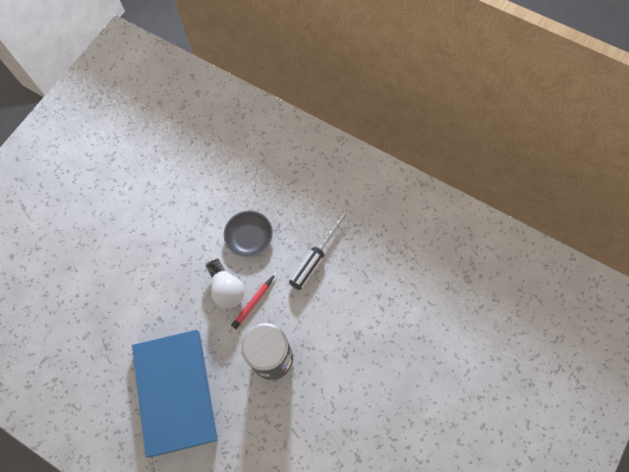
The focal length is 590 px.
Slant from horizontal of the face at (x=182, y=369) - 0°
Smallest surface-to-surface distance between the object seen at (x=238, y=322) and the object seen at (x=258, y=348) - 4.2 centimetres
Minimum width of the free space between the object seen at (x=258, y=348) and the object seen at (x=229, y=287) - 6.7 centimetres
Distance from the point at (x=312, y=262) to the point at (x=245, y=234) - 13.0 centimetres
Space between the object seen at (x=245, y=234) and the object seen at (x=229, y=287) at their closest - 2.6 centimetres
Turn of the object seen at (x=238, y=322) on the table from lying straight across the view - 54°
